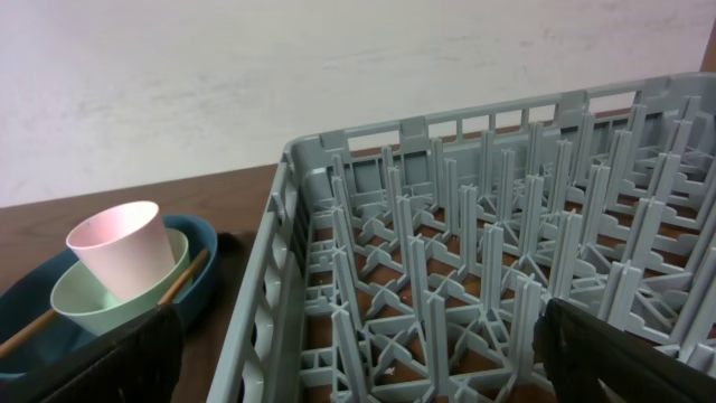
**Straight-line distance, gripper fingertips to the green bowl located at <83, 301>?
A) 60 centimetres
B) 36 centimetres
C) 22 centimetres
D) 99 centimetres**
B)

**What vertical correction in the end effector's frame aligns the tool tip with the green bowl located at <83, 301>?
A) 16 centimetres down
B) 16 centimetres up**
A)

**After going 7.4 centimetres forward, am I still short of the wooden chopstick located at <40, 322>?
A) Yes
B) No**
A)

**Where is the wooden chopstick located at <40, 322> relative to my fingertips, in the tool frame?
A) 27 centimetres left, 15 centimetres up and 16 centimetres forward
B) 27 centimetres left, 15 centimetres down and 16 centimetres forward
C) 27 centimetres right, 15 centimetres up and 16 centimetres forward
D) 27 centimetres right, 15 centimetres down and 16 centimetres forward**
B)

